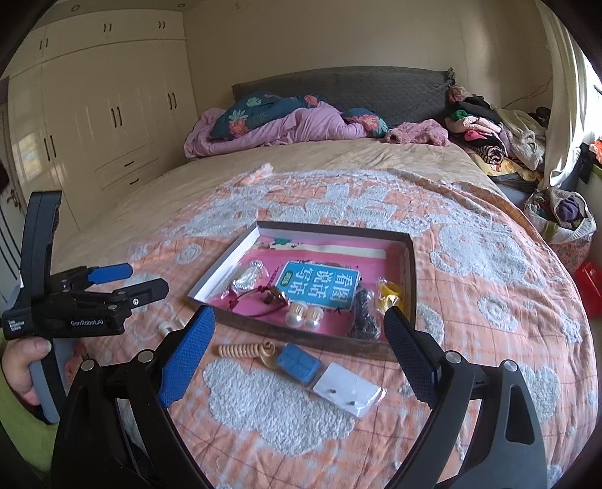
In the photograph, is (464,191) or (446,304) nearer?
(446,304)

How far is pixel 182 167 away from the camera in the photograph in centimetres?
142.7

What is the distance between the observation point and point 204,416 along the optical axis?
198mm

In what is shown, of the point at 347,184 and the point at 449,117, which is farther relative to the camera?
the point at 449,117

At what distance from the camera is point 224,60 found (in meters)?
1.962

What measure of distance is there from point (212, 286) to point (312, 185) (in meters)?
0.480

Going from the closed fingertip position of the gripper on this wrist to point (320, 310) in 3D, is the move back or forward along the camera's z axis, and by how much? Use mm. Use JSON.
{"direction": "forward", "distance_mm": 145}

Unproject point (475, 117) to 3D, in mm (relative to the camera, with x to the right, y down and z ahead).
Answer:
(1201, -879, 1040)

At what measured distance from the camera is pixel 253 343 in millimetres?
278

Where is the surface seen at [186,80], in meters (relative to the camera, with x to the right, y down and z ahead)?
(-1.448, -2.138, 2.136)

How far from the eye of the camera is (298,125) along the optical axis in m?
1.414

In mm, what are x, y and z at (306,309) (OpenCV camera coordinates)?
(9, 78, 279)

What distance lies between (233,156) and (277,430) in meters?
1.494

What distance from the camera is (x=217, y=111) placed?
1.572 m

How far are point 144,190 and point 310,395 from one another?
141.3 centimetres

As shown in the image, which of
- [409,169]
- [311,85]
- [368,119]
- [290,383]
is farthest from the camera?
[311,85]

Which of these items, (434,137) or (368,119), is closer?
(434,137)

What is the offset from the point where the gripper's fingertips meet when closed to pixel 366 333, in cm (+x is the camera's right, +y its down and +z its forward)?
(7.5, 6.1, 11.3)

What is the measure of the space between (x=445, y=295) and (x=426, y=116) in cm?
189.7

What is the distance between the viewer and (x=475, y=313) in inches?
9.78

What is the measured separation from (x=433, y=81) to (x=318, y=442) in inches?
89.82

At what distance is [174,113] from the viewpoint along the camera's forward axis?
2.157 meters

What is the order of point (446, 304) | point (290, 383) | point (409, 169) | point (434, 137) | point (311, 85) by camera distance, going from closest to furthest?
point (290, 383), point (446, 304), point (409, 169), point (434, 137), point (311, 85)

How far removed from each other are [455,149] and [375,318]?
1336 mm

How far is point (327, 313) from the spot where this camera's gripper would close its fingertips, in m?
0.188

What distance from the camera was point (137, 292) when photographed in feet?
0.488

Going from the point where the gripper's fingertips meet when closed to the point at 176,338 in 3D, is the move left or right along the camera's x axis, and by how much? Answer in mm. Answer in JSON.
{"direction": "left", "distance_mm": 53}
